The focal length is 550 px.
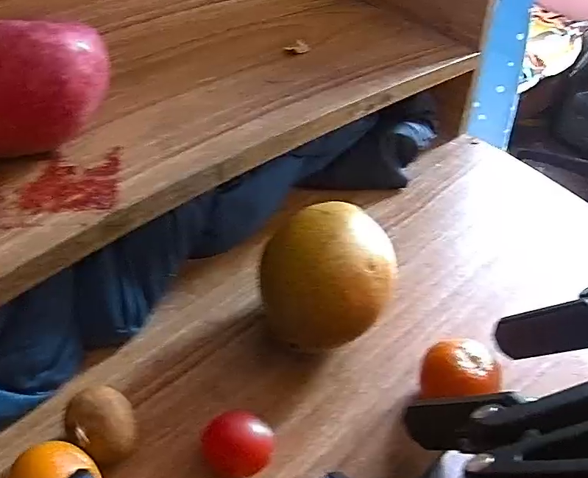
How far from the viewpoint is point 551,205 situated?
13.01 inches

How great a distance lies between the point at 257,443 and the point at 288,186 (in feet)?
0.484

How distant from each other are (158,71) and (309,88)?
0.075 m

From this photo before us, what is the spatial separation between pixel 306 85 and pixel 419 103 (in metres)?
0.099

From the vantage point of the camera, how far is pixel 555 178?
5.366 feet

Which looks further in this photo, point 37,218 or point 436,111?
point 436,111

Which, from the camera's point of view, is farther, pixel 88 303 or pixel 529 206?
pixel 529 206

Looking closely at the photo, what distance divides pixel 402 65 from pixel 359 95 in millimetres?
54

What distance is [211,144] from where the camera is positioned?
21.8 cm

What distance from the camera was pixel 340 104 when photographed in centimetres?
25.4

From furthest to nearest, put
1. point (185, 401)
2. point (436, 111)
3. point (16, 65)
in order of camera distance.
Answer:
point (436, 111) > point (185, 401) > point (16, 65)

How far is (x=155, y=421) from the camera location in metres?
0.193

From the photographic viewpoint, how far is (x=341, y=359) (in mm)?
224

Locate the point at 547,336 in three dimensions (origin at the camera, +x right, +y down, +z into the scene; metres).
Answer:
(0.100, 0.033, 0.196)

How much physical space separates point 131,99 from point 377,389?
16.8cm

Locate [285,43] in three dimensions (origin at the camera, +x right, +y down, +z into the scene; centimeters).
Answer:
(-0.2, -11.4, 30.4)

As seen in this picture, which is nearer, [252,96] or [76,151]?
[76,151]

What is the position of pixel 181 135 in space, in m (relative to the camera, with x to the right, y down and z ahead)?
(-0.045, -0.043, 0.220)

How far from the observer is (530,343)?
0.202 m

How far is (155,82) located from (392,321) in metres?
0.159

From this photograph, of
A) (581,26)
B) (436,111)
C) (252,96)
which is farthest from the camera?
(581,26)

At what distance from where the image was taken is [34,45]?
17.3cm

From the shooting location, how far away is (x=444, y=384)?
0.638 feet
